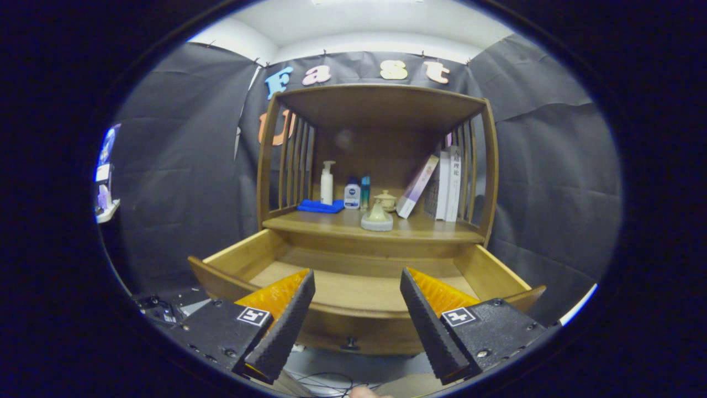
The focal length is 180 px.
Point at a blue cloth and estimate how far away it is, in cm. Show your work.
Pixel: (312, 206)
Endpoints: (298, 206), (343, 206)
Apparent size = 343 − 298 = 45 px
True size ≈ 16.0 cm
Depth = focal length × true size / apparent size = 180 × 16.0 / 45 = 64.0 cm
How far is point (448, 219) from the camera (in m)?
0.503
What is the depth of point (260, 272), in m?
0.329
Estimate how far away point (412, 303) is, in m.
0.100
